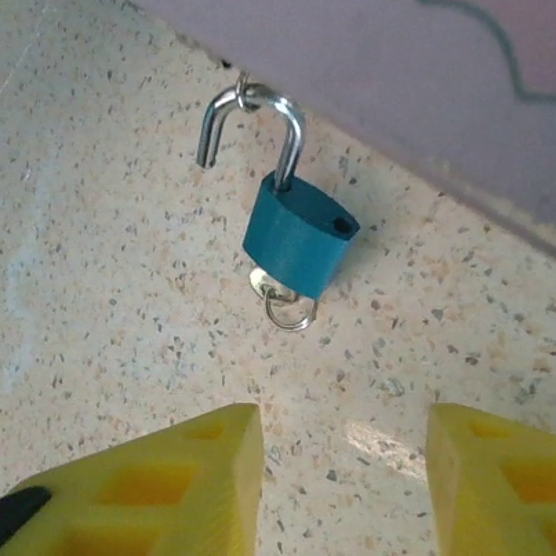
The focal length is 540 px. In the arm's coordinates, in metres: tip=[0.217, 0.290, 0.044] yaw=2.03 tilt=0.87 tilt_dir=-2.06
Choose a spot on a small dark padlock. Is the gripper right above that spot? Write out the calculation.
Small dark padlock: at (301, 232)
Where the gripper would land: (431, 411)
Gap right in the picture ~ -0.016 m
Gap up in the picture ~ 0.038 m
Picture right, in the arm's axes = (cos(yaw), sin(yaw)) = (cos(2.03), sin(2.03)) = (-0.443, 0.896)
Picture up, in the arm's axes = (-sin(yaw), cos(yaw)) = (-0.896, -0.443)
Move = gap right * picture right + gap up * picture up = -0.016 * (-0.443, 0.896) + 0.038 * (-0.896, -0.443) = (-0.027, -0.031) m
Target = tip + move = (0.217, 0.290) + (-0.027, -0.031) = (0.190, 0.259) m
Distance to move = sqrt((-0.027)**2 + (-0.031)**2) = 0.041 m
Lined up (within 0.02 m)? 0.041 >= 0.02, so no
